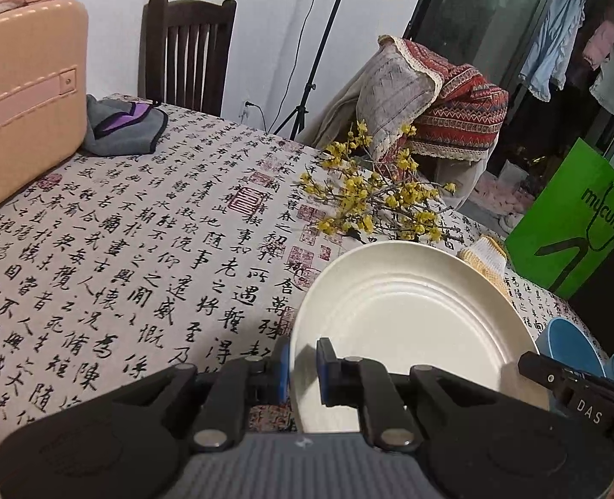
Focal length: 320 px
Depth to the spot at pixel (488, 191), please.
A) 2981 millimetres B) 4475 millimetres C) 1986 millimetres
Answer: A
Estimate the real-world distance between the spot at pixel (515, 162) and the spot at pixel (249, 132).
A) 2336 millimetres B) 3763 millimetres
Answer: B
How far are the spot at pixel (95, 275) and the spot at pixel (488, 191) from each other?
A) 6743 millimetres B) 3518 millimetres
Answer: B
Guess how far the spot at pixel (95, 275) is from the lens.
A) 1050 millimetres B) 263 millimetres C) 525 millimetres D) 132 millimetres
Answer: B
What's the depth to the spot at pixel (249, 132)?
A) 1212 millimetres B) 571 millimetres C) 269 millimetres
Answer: B
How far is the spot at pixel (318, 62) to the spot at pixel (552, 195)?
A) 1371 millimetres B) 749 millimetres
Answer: A
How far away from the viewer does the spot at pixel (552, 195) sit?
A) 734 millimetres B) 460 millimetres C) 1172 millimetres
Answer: B
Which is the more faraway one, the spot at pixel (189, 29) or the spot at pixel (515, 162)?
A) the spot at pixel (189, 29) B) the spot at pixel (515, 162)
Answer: B
